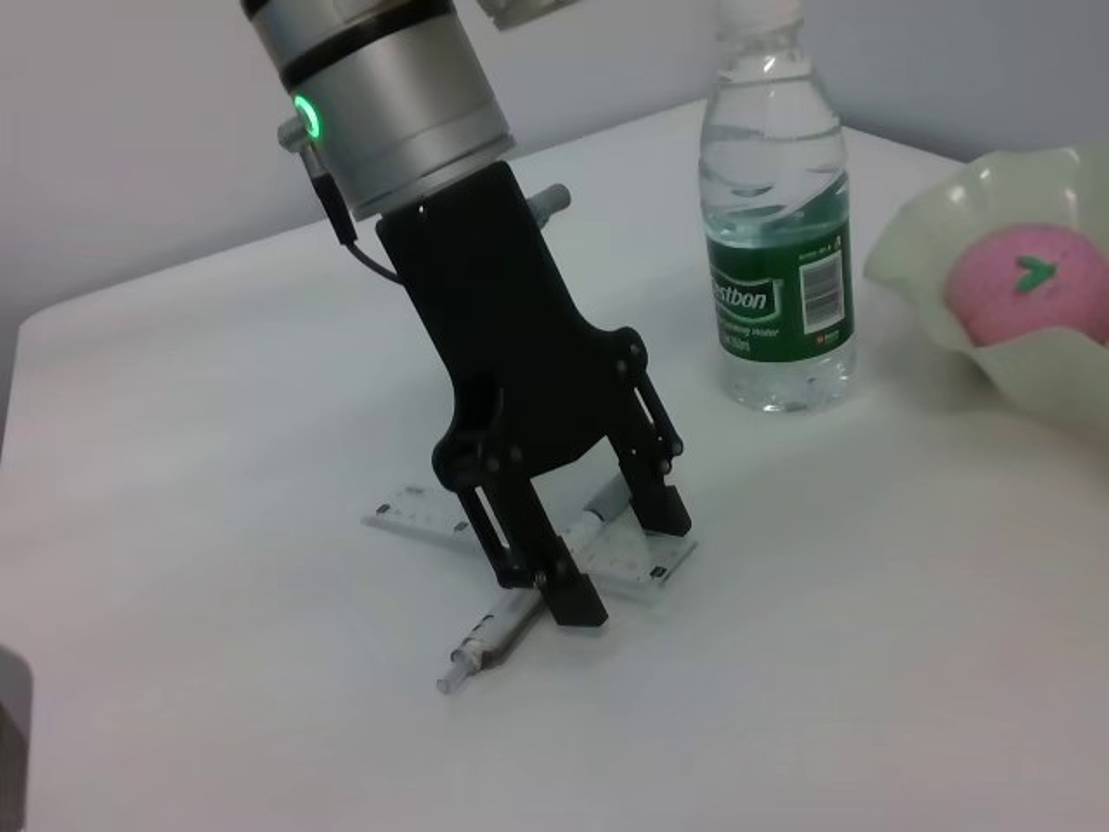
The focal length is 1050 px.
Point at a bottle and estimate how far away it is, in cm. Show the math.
Pixel: (778, 260)
Endpoints: (701, 208), (850, 201)
Size in the image = √((850 − 701)² + (208 − 201)²) = 149 px
True size ≈ 5.9 cm
Depth = focal length × true size ÷ size in the image = 1050 × 5.9 ÷ 149 = 41.6 cm
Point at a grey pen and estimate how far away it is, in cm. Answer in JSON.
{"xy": [505, 633], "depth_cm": 36.8}
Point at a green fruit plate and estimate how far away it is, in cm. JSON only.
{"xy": [927, 260], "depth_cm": 47.3}
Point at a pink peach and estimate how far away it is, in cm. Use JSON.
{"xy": [1023, 286], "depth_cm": 42.2}
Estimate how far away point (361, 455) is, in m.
0.508
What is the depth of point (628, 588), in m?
0.386
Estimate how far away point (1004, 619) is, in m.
0.341
